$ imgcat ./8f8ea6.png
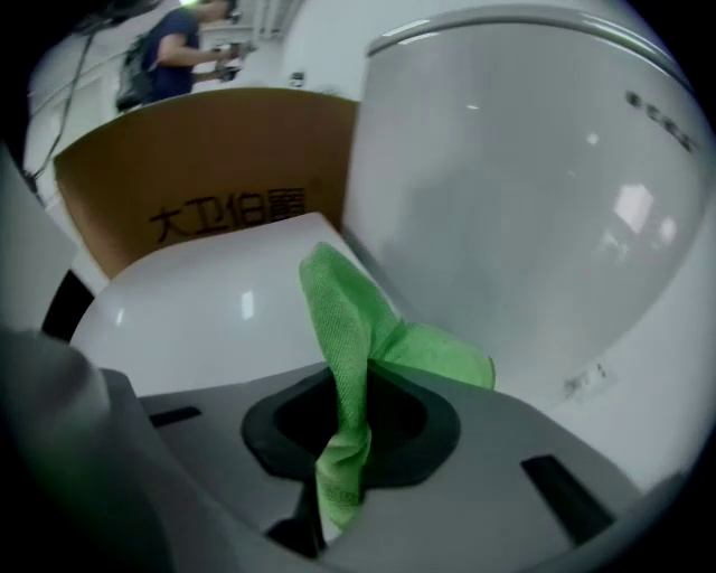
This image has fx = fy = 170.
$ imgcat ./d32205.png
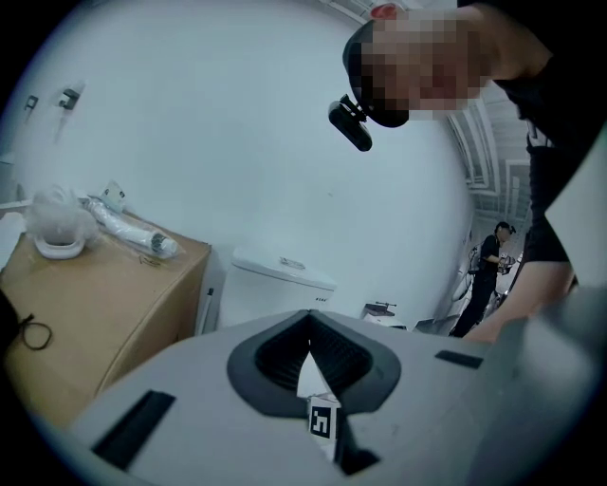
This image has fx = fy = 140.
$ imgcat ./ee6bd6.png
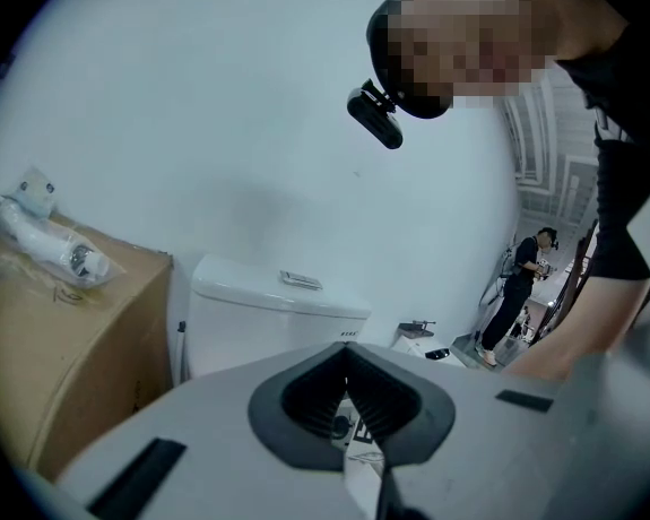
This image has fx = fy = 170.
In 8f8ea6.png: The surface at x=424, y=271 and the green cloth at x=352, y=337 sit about 105 millimetres from each other.
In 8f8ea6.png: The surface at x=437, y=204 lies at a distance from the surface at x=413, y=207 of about 29 millimetres.
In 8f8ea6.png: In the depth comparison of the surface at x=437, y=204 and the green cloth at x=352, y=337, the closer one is the green cloth at x=352, y=337.
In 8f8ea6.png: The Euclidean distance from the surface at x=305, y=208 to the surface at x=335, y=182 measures 90 millimetres.
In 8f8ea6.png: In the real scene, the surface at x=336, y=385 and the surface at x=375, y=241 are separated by 180 millimetres, point to point.
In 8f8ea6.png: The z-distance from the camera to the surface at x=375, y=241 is 224 millimetres.
